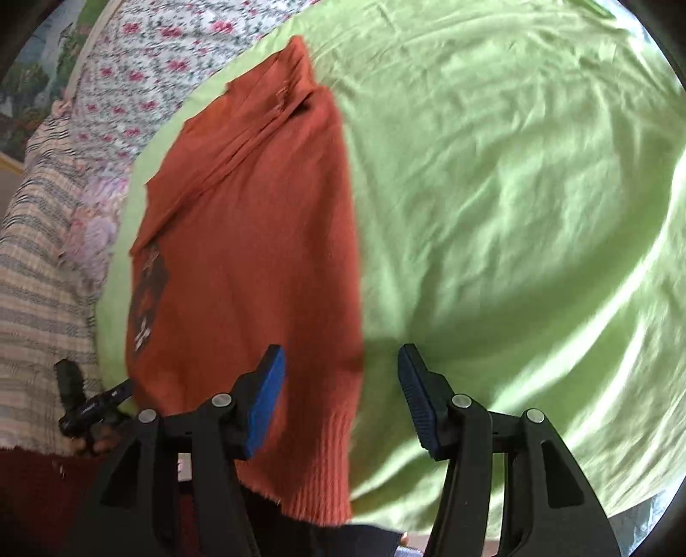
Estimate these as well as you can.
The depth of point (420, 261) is 12.3 cm.
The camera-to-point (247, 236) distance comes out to 21.6 cm.
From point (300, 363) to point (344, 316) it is 4.0 cm.
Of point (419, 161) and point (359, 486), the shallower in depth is point (359, 486).
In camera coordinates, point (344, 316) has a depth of 13.7 cm.
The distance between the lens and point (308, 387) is 13.8 cm.
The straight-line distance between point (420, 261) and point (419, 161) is 6.4 cm.
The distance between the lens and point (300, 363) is 14.7 cm.
